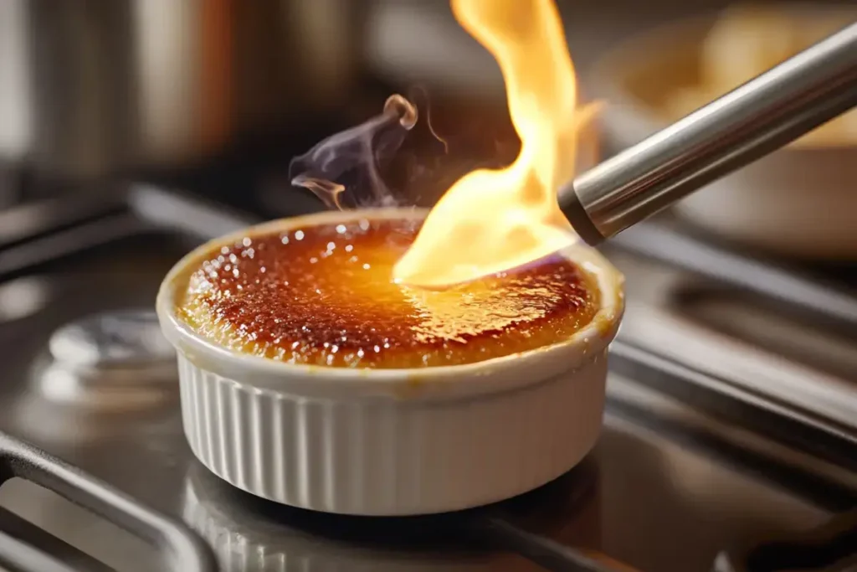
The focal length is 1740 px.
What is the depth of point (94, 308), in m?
0.460
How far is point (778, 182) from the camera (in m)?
0.449
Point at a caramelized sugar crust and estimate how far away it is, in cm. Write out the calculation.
Position in the image: (372, 309)
Opposite edges: (177, 298), (595, 312)
Size in pixels = √((595 - 177)² + (312 - 298)²) = 418 px
True size ≈ 8.9 cm
Depth = focal length · true size / size in pixels = 1740 · 8.9 / 418 = 37.0 cm
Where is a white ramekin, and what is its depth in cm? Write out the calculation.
Position in the image: (393, 412)
Opposite edges: (184, 412), (602, 408)
Size in pixels = √((602 - 184)² + (412 - 408)²) = 418 px
True size ≈ 8.4 cm
Depth = focal length · true size / size in pixels = 1740 · 8.4 / 418 = 35.0 cm
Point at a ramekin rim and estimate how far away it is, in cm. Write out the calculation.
Position in the image: (389, 376)
Opposite edges: (159, 321), (615, 327)
Size in pixels = √((615 - 159)² + (327 - 321)²) = 456 px
True size ≈ 9.2 cm
Depth = focal length · true size / size in pixels = 1740 · 9.2 / 456 = 35.1 cm
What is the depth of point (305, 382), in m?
0.342
